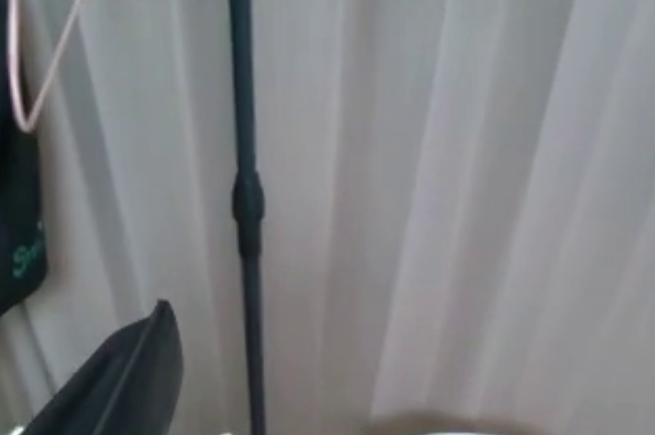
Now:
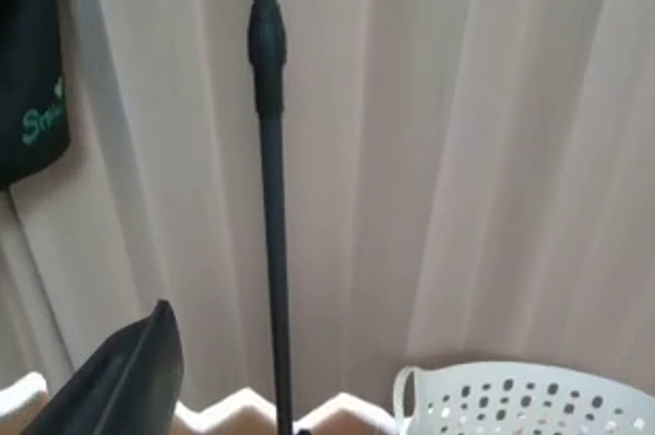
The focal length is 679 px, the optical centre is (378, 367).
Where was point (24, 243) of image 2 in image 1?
[19, 323]
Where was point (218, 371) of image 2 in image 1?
[200, 422]
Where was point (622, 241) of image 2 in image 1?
[564, 323]
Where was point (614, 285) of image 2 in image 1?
[558, 359]
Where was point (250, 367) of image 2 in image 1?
[229, 417]
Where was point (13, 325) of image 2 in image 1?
[5, 387]
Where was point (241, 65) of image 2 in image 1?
[222, 176]
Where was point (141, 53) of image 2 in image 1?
[131, 168]
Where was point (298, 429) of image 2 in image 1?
out of view
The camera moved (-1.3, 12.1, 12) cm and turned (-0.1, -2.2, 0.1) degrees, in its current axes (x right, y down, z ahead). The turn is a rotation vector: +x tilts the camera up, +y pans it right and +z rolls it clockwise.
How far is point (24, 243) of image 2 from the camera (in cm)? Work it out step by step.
Same point in image 1: (19, 323)
Lens distortion: small
Without the rotation = (19, 323) rotated by (0.1, 2.2, -0.1) degrees = (52, 323)
Shift in y = 323 − 243 = 80 px
Pixels from centre = 323 − 367 = -44 px
Depth = (focal length × move down − pixels from centre × move ahead) ÷ shift = (679 × 12.1 − (-44) × 12) ÷ 80 = (8215.9 − (-528)) ÷ 80 = 8743.9 ÷ 80 = 109.3 cm
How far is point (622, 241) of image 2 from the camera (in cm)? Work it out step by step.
Same point in image 1: (564, 323)
Lens distortion: small
Without the rotation = (564, 323) rotated by (0.1, 2.2, -0.1) degrees = (592, 321)
Shift in y = 321 − 241 = 80 px
Pixels from centre = 321 − 367 = -46 px
Depth = (focal length × move down − pixels from centre × move ahead) ÷ shift = (679 × 12.1 − (-46) × 12) ÷ 80 = (8215.9 − (-552)) ÷ 80 = 8767.9 ÷ 80 = 109.6 cm
